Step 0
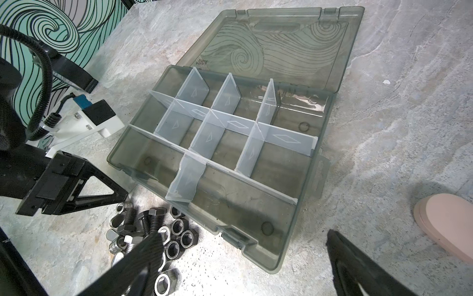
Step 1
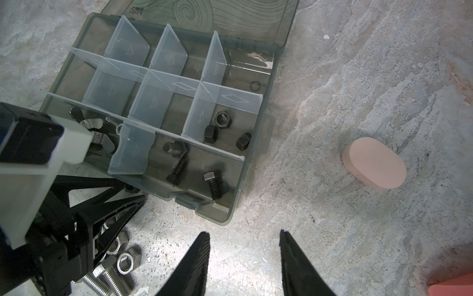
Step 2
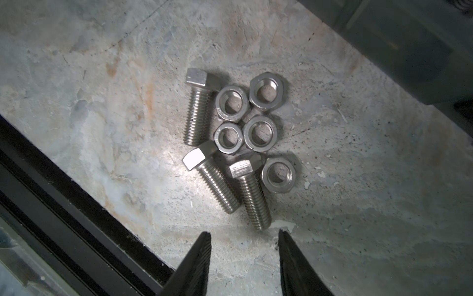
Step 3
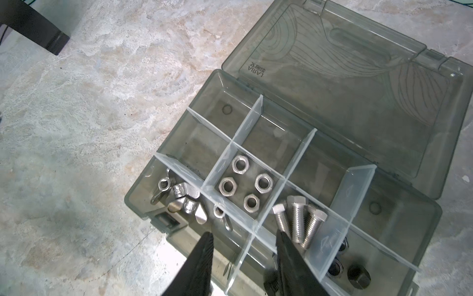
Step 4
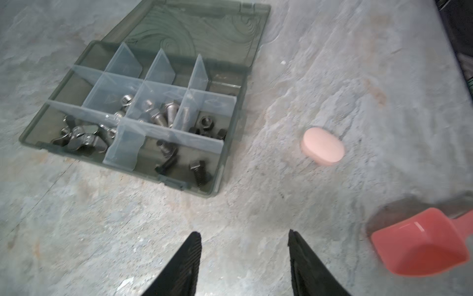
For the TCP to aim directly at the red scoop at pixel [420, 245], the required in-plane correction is 20.4 cm right and 9.4 cm down.
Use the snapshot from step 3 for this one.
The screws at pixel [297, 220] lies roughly 13.1 cm from the fingertips.
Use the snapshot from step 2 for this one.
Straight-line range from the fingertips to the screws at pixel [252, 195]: 2.8 cm.
